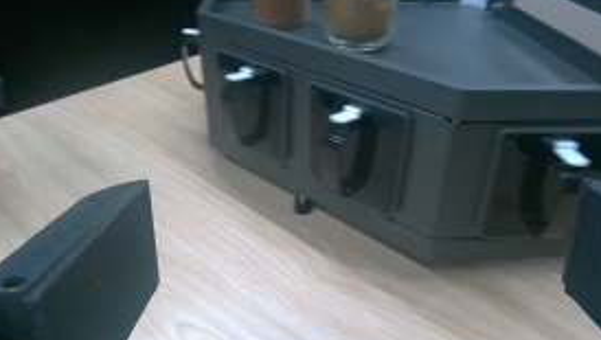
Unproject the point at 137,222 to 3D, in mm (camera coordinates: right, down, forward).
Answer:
(-30, 10, 89)

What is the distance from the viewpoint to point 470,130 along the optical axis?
28.4 cm

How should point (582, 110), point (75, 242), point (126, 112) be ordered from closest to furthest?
1. point (75, 242)
2. point (582, 110)
3. point (126, 112)

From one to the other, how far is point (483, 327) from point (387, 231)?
0.09 meters

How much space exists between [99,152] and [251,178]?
17.1cm

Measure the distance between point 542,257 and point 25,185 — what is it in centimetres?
44.5

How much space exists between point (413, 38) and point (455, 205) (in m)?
0.19

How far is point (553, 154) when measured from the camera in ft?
0.91

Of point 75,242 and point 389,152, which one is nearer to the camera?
point 75,242

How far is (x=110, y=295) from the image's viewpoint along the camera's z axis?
0.260 feet

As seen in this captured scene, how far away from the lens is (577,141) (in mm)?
286

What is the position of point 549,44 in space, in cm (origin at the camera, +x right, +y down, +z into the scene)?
(22.1, -11.1, 41.2)

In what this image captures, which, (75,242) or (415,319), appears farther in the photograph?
(415,319)

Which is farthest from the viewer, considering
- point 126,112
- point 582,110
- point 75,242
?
point 126,112

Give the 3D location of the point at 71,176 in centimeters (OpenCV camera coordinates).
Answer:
(-21.5, 0.6, 45.6)

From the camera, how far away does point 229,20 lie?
1.261ft

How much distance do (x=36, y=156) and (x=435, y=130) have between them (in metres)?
0.40

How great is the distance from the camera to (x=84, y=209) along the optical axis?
0.272ft

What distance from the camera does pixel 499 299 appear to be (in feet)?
1.01

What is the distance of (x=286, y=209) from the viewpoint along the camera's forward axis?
0.40m

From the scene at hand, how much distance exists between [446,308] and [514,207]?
0.08m

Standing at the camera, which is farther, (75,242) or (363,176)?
(363,176)

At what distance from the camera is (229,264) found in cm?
34.3
